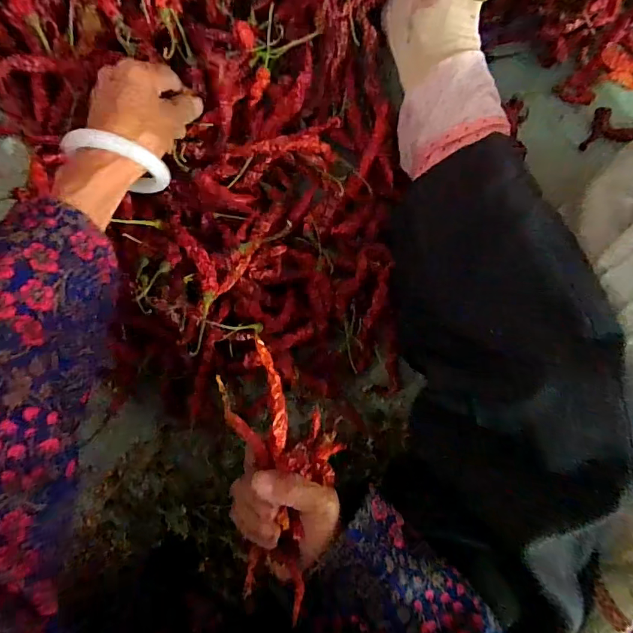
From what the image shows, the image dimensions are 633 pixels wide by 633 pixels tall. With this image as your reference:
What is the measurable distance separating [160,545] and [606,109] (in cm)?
61.5

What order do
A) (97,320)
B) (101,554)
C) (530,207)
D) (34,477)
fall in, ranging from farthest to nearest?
(101,554)
(530,207)
(97,320)
(34,477)

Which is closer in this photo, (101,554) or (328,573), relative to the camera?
(328,573)

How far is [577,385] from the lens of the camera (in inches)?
11.24

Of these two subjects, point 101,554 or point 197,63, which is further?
point 101,554

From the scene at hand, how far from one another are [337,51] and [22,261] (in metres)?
0.309

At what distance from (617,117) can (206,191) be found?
0.440 m

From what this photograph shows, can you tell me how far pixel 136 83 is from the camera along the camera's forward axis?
30.5 cm

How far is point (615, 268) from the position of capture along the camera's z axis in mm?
305

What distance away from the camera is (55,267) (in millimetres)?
254

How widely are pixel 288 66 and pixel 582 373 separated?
1.177 ft

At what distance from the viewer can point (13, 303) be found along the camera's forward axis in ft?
0.770

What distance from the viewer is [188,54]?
0.363 meters

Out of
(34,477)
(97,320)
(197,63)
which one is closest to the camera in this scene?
(34,477)

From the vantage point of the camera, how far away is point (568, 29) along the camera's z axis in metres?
0.423

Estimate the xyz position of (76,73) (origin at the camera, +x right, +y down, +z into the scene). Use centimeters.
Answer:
(-19.5, -19.7, 35.5)

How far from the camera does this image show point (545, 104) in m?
0.455

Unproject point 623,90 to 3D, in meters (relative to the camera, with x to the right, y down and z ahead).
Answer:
(0.321, -0.237, 0.457)

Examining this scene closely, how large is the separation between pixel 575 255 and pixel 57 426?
1.122 feet

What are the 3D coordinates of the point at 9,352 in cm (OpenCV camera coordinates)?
(-16.0, 1.9, 22.8)

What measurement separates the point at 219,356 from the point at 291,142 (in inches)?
7.93

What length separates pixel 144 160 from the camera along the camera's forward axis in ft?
1.007
